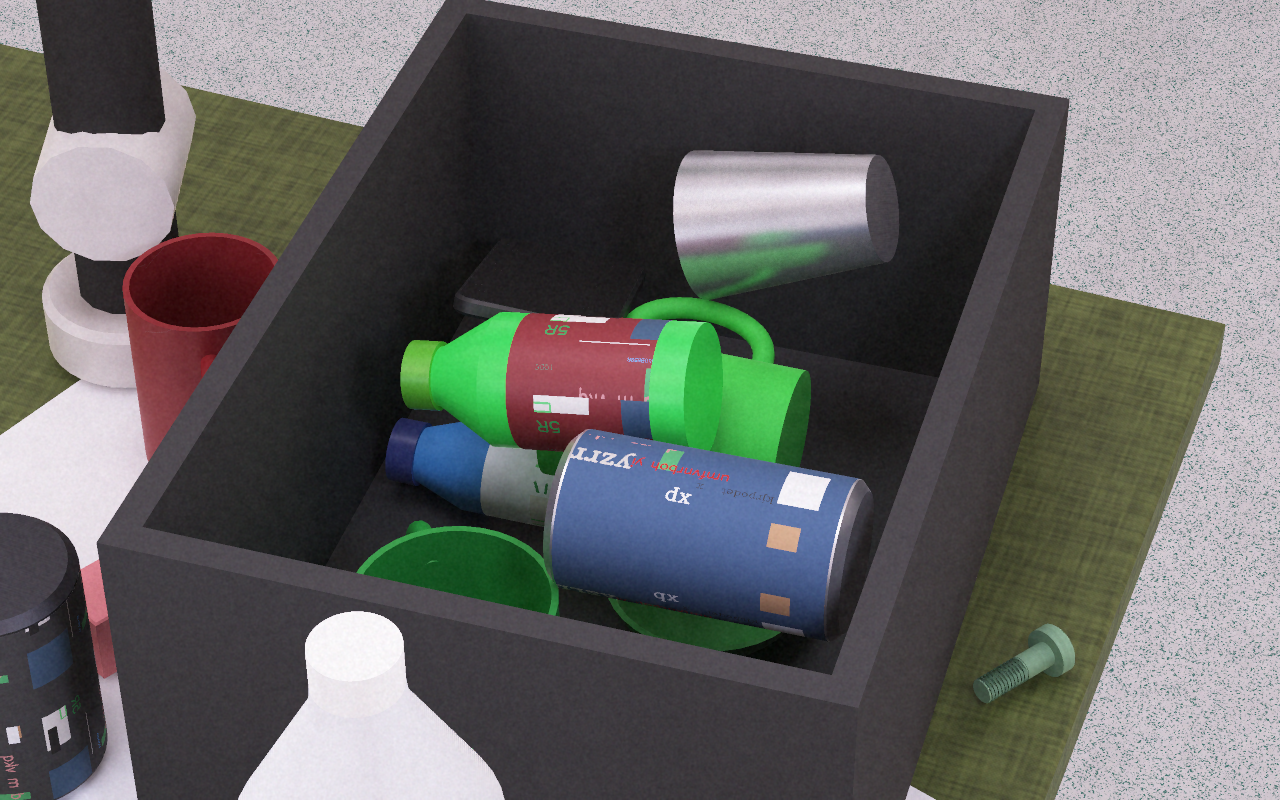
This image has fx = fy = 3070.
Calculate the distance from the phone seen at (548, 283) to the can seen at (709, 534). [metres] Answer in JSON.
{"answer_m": 0.23}
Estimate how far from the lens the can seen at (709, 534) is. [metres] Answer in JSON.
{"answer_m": 1.20}
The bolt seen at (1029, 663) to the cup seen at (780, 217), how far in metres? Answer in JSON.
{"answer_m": 0.22}
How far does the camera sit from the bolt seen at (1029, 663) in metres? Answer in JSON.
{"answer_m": 1.34}
